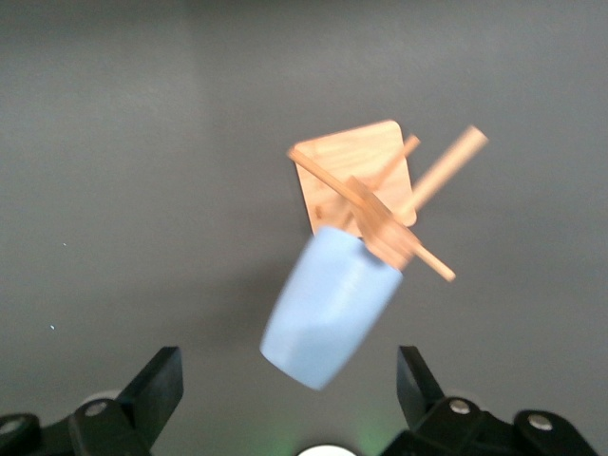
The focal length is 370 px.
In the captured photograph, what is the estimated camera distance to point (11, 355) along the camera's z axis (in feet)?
2.139

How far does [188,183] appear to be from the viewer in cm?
57.5

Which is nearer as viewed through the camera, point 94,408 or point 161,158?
point 94,408

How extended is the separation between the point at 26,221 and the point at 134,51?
0.330m

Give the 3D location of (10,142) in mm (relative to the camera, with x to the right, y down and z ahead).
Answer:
(-464, -136, 571)

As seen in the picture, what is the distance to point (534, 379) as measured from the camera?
628 mm

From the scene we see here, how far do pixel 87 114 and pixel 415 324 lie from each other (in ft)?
2.029

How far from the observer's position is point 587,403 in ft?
2.079

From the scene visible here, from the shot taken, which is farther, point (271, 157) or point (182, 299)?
point (182, 299)

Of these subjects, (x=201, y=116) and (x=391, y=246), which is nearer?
(x=391, y=246)

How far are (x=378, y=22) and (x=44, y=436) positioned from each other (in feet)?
1.870

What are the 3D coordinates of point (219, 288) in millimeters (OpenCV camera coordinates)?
(-144, 98, 611)

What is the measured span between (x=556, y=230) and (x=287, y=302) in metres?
0.506

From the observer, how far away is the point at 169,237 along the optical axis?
595 mm

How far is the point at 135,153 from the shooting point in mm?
568

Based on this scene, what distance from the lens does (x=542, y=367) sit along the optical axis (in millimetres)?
622

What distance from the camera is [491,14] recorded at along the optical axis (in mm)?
509

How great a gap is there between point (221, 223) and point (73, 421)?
0.495 metres

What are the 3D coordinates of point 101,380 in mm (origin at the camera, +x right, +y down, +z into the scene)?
(-371, 273, 657)

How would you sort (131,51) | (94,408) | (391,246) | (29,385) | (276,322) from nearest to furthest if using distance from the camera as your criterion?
1. (94,408)
2. (391,246)
3. (276,322)
4. (131,51)
5. (29,385)

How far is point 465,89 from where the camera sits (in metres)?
0.531

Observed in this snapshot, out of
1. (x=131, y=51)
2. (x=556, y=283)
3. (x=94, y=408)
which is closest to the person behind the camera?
(x=94, y=408)

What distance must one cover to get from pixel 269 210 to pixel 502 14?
43.3 cm
